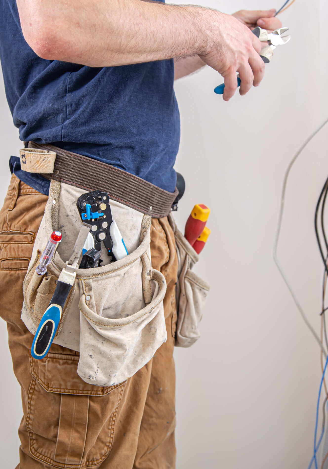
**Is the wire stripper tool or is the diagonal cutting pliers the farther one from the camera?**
diagonal cutting pliers

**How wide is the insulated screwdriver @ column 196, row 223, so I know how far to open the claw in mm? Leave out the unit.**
38

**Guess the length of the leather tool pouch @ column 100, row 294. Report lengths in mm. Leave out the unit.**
298

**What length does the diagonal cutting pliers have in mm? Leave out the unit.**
167

